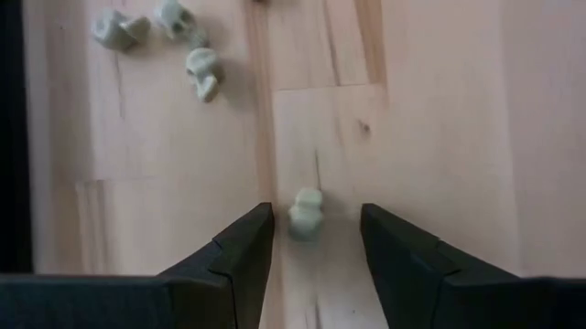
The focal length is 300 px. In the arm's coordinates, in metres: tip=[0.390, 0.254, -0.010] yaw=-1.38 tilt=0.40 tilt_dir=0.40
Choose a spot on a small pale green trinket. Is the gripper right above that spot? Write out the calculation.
Small pale green trinket: at (305, 213)
Where the gripper would land: (322, 218)
Offset right in the image ≈ -0.007 m
Offset up in the image ≈ 0.002 m
Image right, in the arm's axes = (cos(yaw), sin(yaw)) = (cos(-1.38), sin(-1.38)) = (0.190, -0.982)
Image up, in the arm's axes = (-sin(yaw), cos(yaw)) = (0.982, 0.190)
Move = offset right × image right + offset up × image up = -0.007 × (0.190, -0.982) + 0.002 × (0.982, 0.190) = (0.001, 0.007) m
Target = tip + move = (0.390, 0.254) + (0.001, 0.007) = (0.391, 0.261) m
Distance to move = √(0.001² + 0.007²) = 0.007 m
Lined up (within 0.02 m)? 0.007 < 0.02, so yes
